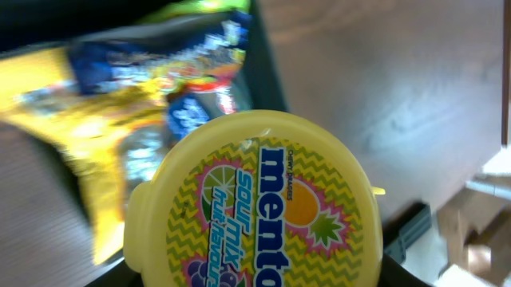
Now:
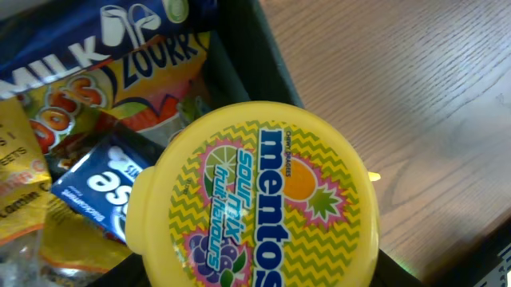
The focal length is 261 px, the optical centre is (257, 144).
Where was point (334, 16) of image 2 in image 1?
[298, 58]
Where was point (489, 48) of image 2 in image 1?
[384, 90]
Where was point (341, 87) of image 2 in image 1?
[300, 98]
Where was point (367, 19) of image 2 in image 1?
[316, 62]
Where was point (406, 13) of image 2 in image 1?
[337, 63]
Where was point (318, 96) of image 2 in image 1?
[287, 101]
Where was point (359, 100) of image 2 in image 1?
[310, 108]
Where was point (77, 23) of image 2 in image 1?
[202, 39]
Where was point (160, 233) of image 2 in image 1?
moved
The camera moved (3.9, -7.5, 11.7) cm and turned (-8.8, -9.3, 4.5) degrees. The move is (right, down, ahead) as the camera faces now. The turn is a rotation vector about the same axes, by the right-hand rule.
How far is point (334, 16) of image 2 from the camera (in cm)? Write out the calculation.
In image 1: (298, 58)
Lens distortion: small
Without the rotation = (298, 58) rotated by (8.8, 9.3, -4.5) degrees = (338, 1)
Shift in y = 1 − 16 = -15 px
Pixels from centre = 1 − 144 = -143 px
Depth = (focal length × move down − pixels from centre × move ahead) ÷ shift = (261 × (-7.5) − (-143) × 11.7) ÷ (-15) = (-1957.5 − (-1673.1)) ÷ (-15) = -284.4 ÷ (-15) = 19.0 cm
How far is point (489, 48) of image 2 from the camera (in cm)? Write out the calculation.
In image 1: (384, 90)
Lens distortion: small
Without the rotation = (384, 90) rotated by (8.8, 9.3, -4.5) degrees = (443, 25)
Shift in x = 443 − 489 = -46 px
Pixels from centre = 443 − 257 = 186 px
Depth = (focal length × move right − pixels from centre × move ahead) ÷ shift = (261 × 3.9 − 186 × 11.7) ÷ (-46) = (1017.9 − 2176.2) ÷ (-46) = -1158.3 ÷ (-46) = 25.2 cm
